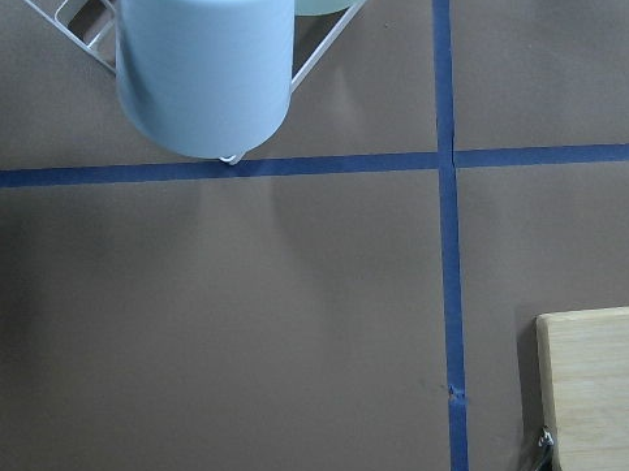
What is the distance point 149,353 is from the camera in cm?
34.1

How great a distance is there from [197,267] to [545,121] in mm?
212

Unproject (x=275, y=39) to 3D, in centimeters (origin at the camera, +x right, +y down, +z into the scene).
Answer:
(-1.4, -6.8, 21.1)

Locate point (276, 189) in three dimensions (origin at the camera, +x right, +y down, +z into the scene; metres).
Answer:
(-0.021, -0.026, 0.343)

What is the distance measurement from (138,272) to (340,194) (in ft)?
0.400

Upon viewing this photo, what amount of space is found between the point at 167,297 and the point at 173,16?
186 millimetres

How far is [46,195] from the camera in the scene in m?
0.347

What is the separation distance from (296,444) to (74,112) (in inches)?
8.89

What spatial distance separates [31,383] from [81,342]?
0.036 m

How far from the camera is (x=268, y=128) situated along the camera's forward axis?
0.817ft

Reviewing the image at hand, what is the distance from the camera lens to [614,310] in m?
0.322

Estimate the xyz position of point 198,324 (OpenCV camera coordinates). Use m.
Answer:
(-0.065, 0.050, 0.341)

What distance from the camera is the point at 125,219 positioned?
345mm

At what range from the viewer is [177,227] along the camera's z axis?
344 mm

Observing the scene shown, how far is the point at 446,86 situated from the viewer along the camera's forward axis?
0.341 m

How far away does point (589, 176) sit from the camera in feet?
1.103

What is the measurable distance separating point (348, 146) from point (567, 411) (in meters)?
0.186

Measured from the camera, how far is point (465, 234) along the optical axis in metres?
0.338
